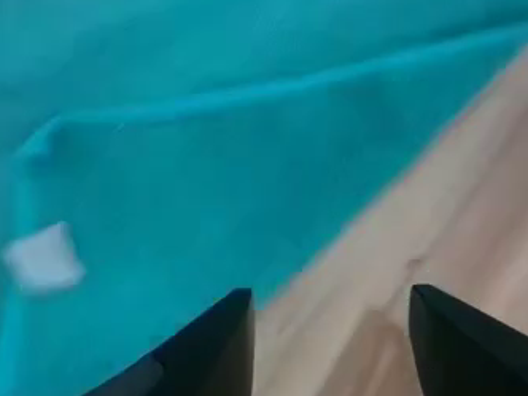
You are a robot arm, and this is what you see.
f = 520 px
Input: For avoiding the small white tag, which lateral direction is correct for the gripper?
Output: right
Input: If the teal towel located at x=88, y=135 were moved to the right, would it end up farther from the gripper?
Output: no
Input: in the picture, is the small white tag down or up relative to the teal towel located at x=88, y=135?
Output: down
